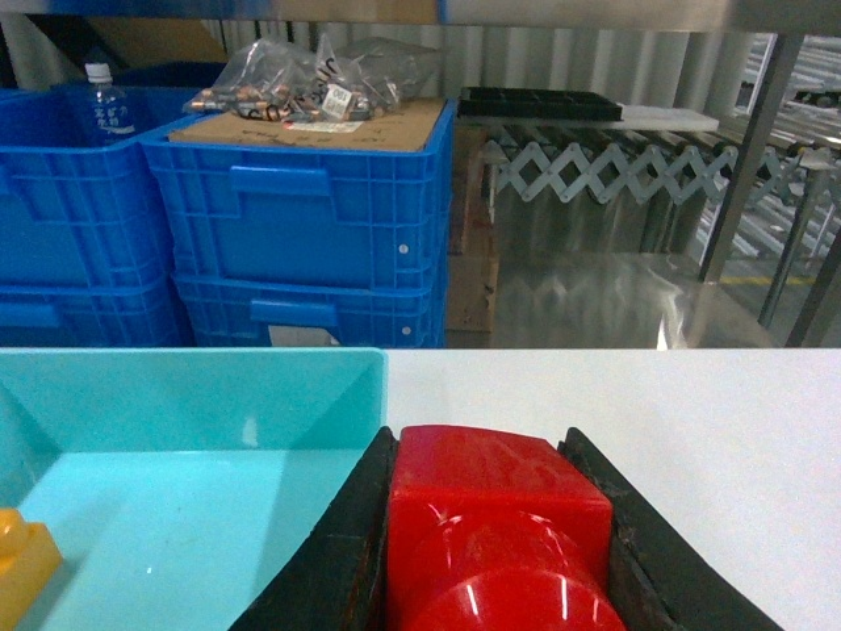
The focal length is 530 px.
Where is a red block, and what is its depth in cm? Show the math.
Pixel: (500, 519)
Edges: (388, 527), (610, 527)
Size in the image = 610 - 388 = 222 px
Real size ≈ 3.1 cm
Depth = focal length · real size / size in the image = 530 · 3.1 / 222 = 7.4 cm
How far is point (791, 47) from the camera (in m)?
1.08
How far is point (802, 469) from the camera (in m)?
0.46
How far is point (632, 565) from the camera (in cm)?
6.8
